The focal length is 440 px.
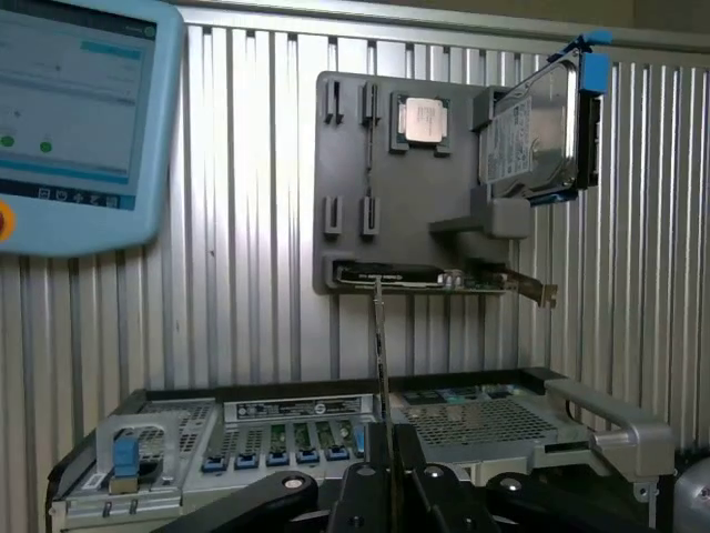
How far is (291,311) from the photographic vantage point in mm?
423

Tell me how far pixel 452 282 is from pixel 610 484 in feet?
0.65

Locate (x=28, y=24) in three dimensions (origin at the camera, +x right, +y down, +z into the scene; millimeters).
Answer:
(-259, -196, 345)

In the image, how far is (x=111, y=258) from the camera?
390 mm

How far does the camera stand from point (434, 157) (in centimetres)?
43.9

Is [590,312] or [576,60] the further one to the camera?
[590,312]

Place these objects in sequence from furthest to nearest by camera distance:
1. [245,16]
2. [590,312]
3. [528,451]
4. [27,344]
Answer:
1. [590,312]
2. [245,16]
3. [27,344]
4. [528,451]

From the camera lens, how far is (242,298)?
414 millimetres

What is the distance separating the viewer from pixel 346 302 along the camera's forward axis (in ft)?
1.43

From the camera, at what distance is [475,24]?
17.69 inches

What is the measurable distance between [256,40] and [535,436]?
1.373 ft

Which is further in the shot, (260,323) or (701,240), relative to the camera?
(701,240)

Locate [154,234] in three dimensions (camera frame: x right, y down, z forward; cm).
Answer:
(-16.9, -3.1, 36.9)

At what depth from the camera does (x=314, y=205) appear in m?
0.42

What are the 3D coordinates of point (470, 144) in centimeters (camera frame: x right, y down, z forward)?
(12.0, -13.0, 44.6)

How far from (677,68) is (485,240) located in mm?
311

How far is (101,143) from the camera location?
35.5 cm

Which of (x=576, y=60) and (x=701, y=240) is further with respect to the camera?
(x=701, y=240)

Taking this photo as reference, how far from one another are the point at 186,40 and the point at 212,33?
0.079ft

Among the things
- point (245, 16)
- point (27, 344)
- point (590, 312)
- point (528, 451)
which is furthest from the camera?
point (590, 312)

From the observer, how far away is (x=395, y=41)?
43.7cm

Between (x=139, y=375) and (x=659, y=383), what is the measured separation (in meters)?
0.56

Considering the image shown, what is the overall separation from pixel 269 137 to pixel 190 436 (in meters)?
0.27
